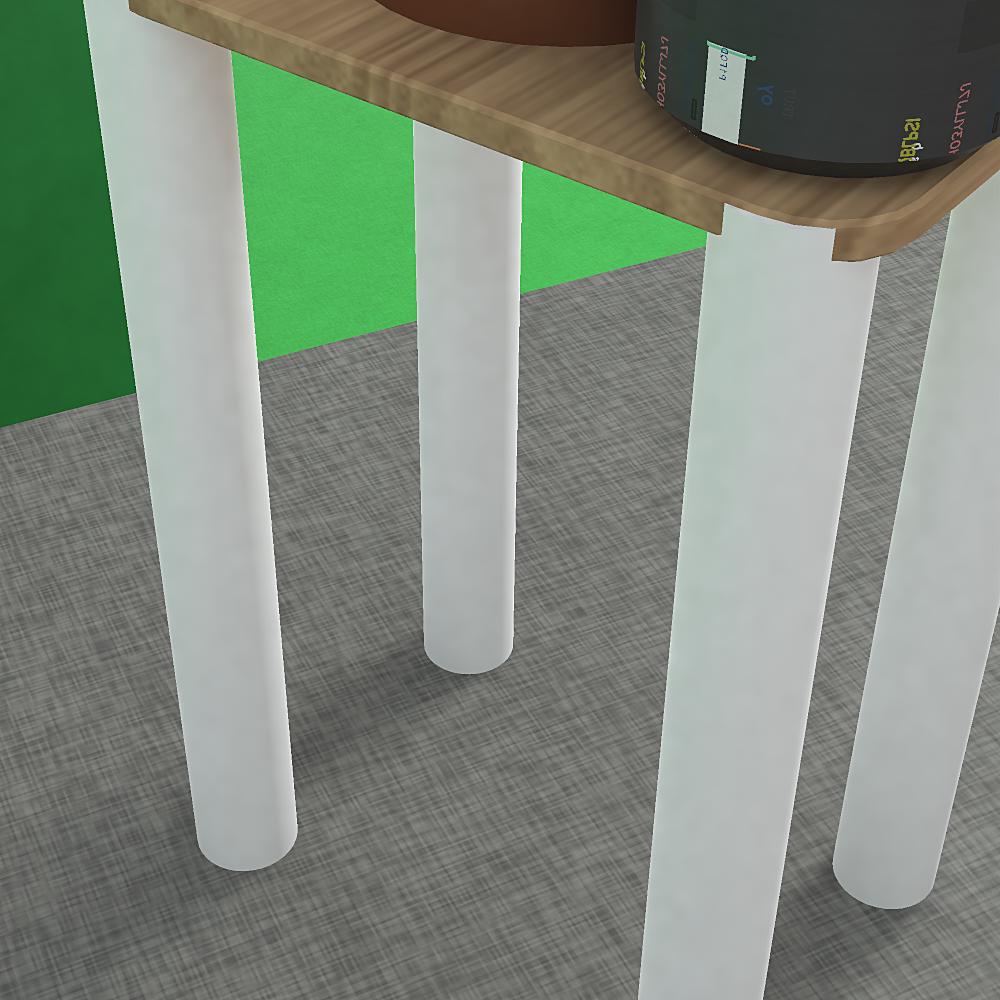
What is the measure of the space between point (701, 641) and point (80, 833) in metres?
0.257

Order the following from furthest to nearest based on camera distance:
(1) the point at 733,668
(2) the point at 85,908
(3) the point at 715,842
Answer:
(2) the point at 85,908
(3) the point at 715,842
(1) the point at 733,668

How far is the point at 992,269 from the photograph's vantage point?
1.306 ft

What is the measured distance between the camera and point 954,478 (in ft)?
1.419

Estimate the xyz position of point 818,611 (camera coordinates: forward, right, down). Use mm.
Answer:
(355, 60, 21)

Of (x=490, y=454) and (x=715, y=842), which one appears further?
(x=490, y=454)

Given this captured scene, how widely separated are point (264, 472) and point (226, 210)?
0.077m

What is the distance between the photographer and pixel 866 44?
0.286 meters

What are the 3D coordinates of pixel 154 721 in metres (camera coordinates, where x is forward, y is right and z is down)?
(0.581, -0.108, 0.069)

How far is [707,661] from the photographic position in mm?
358

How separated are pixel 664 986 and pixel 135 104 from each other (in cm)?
22.6

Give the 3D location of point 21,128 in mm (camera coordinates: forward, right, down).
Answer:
(1544, -396, -307)

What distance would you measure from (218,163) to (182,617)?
0.426ft

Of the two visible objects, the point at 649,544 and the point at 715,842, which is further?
the point at 649,544

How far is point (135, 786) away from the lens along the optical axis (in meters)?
0.560

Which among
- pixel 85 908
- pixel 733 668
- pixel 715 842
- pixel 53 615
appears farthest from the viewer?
pixel 53 615

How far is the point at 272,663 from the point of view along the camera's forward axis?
494 millimetres

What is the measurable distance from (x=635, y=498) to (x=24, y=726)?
228 millimetres

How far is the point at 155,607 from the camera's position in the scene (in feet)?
2.042

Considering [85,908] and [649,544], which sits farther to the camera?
[649,544]

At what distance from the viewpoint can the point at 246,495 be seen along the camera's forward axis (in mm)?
455

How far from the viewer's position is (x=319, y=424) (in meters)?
0.704

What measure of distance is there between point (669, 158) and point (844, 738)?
0.307 m
